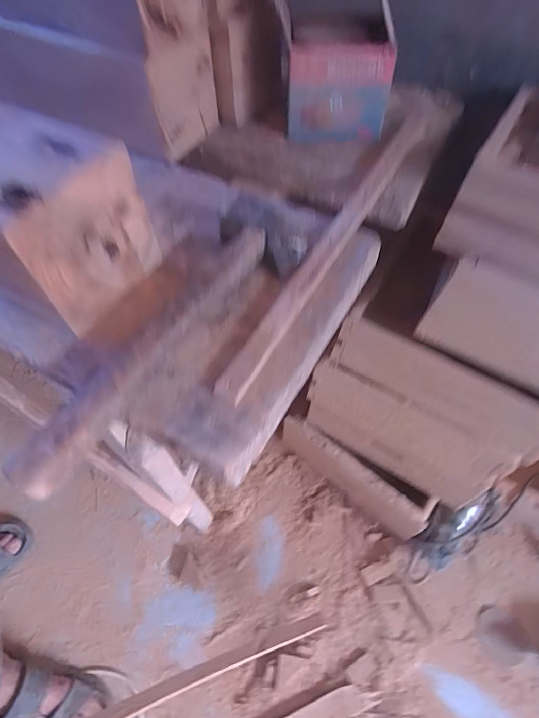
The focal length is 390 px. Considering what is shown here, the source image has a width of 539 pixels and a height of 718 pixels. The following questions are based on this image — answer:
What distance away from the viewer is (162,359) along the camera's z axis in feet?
1.045

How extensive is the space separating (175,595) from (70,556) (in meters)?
0.248

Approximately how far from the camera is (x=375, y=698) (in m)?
0.726

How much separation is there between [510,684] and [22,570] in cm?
101.4

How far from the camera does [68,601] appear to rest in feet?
2.682

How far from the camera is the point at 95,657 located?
0.768 m

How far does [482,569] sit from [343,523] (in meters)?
0.317

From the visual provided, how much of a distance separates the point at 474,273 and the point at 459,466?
1.175 ft

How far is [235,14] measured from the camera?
51.4 cm

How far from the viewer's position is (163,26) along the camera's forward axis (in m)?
0.414

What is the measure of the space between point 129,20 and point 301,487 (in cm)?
88.9

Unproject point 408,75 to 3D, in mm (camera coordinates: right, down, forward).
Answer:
(248, -507, 692)

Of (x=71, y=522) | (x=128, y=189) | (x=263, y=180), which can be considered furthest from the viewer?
(x=71, y=522)

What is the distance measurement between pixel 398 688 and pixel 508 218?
84.1cm

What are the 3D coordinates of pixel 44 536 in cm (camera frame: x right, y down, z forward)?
(-50.4, 39.9, 86.7)

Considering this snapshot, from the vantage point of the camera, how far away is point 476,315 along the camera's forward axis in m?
0.523

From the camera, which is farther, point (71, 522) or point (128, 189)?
point (71, 522)

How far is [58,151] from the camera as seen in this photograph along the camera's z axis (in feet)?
0.991

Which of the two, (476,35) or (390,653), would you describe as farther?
(390,653)

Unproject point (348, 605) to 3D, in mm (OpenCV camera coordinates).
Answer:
(166, 518, 812)

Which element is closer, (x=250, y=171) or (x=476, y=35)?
(x=250, y=171)

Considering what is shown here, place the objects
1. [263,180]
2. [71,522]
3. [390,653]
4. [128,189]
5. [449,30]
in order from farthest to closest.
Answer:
[71,522]
[390,653]
[449,30]
[263,180]
[128,189]

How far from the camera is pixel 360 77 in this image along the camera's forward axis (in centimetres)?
49.5
